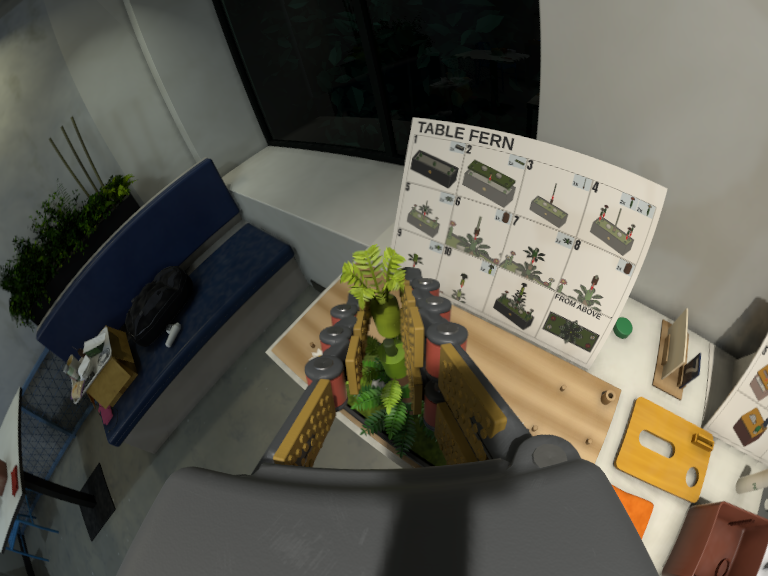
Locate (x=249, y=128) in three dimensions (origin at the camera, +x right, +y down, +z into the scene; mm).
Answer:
(-951, -1128, 1740)

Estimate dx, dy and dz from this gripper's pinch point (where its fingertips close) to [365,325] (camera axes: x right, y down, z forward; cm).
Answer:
(-1.0, 0.4, -1.7)

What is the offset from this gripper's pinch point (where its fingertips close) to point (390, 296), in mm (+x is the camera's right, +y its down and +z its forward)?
(3, -11, 8)

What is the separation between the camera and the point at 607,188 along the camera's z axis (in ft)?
1.005

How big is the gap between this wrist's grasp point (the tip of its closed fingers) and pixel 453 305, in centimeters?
36.3

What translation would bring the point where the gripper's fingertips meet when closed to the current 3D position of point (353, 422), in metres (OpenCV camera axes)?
(-0.046, 0.186, 0.244)

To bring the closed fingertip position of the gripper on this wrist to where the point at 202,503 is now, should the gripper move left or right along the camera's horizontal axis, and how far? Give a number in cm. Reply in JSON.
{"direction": "left", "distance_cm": 3.3}

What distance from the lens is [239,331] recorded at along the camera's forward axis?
4.945 ft

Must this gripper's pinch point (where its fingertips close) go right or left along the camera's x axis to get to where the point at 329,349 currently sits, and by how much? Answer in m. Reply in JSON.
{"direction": "left", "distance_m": 0.024}

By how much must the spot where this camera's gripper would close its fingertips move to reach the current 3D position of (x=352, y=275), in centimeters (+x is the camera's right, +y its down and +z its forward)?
(-1.8, -2.2, -1.0)

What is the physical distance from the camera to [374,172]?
4.311 feet

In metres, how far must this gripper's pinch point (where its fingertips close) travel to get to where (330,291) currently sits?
0.428

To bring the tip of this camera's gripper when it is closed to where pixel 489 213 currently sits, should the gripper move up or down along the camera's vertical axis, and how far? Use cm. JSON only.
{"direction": "up", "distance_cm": 13.1}

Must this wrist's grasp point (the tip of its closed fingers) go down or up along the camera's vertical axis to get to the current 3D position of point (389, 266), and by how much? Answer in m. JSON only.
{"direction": "up", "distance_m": 0.027}

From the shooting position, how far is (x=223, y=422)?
131.9cm

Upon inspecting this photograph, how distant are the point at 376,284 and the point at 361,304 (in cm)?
2.6

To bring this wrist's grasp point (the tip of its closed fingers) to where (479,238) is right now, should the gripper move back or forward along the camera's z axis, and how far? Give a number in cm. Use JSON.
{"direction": "forward", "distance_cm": 28.6}

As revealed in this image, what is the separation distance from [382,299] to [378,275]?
0.048 feet

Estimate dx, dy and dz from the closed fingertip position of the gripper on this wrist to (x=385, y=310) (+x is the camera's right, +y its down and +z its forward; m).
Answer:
(0.000, -0.002, 0.005)

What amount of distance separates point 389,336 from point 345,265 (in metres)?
0.059
